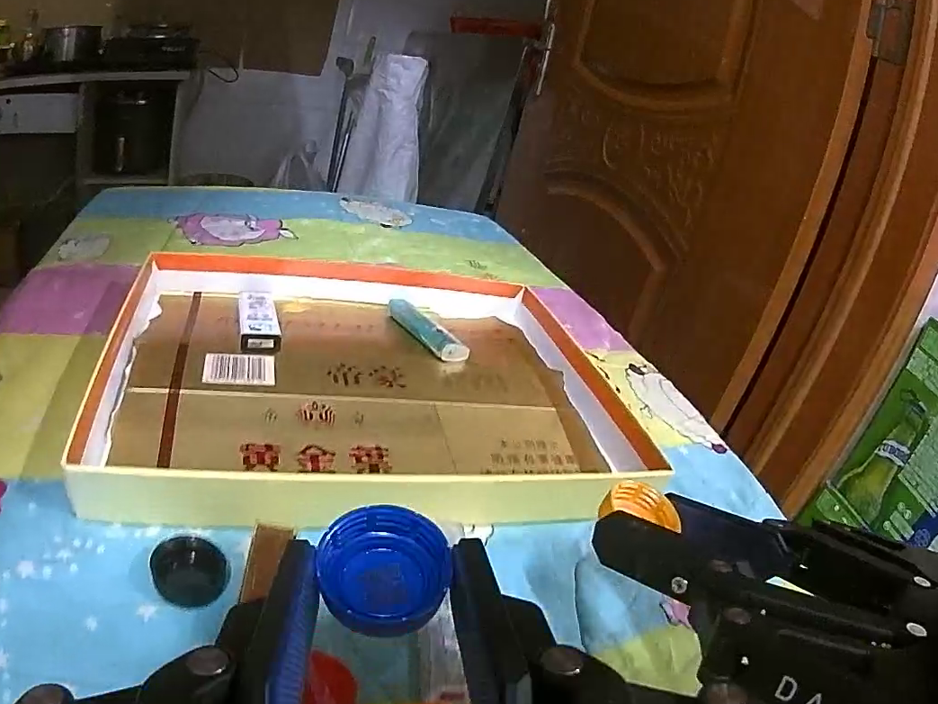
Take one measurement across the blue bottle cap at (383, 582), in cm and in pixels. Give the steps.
Actual span ≈ 3.0 cm
Opposite edges: (383, 505), (383, 636)
Span in pixels = 636 - 505 = 131 px
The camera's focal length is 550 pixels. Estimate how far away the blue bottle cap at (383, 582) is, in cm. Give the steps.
Depth = focal length * actual span / span in pixels = 550 * 3.0 / 131 = 12.6 cm
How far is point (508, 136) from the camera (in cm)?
126.4
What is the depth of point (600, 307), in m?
0.93
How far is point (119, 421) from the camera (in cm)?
26.3
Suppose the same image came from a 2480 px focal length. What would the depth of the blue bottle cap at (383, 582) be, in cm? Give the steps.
Depth = focal length * actual span / span in pixels = 2480 * 3.0 / 131 = 56.8 cm
